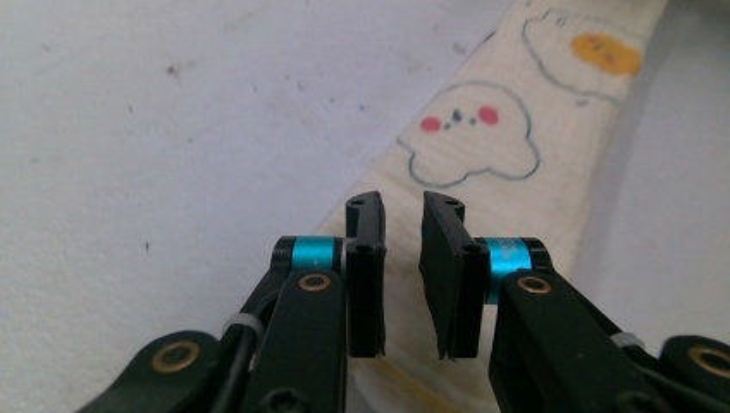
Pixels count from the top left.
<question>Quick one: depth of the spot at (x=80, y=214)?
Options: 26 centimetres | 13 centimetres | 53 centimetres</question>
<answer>13 centimetres</answer>
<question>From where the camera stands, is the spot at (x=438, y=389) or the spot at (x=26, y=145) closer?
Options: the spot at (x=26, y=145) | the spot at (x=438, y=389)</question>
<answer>the spot at (x=438, y=389)</answer>
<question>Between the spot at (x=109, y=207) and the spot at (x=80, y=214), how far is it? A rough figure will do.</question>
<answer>1 centimetre.</answer>
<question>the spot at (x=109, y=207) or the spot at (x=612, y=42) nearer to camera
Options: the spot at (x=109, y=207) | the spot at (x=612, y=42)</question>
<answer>the spot at (x=109, y=207)</answer>
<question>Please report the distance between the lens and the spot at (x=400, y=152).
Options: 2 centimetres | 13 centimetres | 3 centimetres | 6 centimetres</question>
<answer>13 centimetres</answer>
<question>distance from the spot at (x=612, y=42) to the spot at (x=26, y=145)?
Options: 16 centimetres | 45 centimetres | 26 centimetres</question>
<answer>26 centimetres</answer>
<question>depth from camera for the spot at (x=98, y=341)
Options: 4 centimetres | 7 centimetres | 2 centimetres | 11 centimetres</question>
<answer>11 centimetres</answer>
